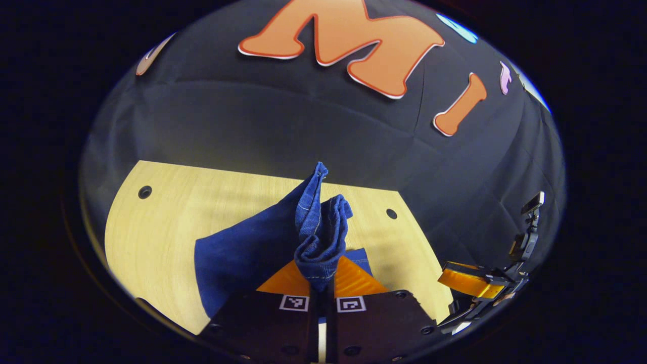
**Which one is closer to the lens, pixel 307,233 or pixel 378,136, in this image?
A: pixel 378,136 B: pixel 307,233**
B

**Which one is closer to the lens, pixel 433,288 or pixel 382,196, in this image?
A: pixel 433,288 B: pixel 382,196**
A

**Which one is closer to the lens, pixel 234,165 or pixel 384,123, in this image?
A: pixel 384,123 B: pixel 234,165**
A

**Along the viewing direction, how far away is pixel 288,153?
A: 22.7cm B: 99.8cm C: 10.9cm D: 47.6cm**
D

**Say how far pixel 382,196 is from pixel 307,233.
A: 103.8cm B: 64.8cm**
B

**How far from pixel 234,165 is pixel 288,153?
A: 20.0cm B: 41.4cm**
A

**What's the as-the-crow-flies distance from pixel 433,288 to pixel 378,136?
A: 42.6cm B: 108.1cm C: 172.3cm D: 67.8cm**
D

